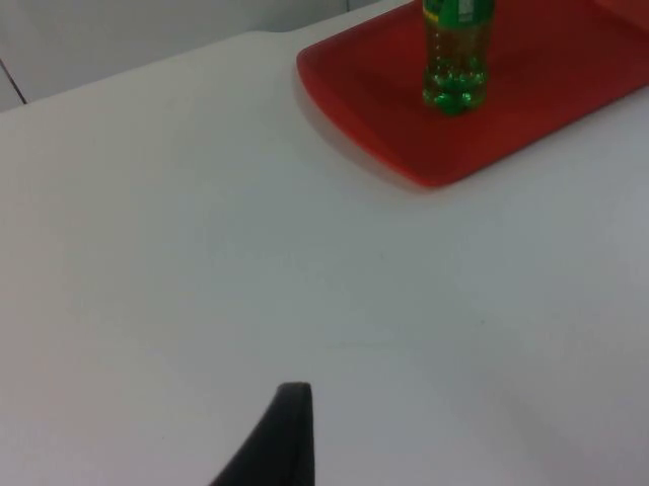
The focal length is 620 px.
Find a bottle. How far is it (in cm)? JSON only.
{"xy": [458, 24], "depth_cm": 52.5}
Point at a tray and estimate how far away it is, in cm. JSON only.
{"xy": [564, 56], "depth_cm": 64.6}
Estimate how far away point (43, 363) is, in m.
0.477
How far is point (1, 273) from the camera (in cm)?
54.1
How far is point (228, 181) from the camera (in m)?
0.584
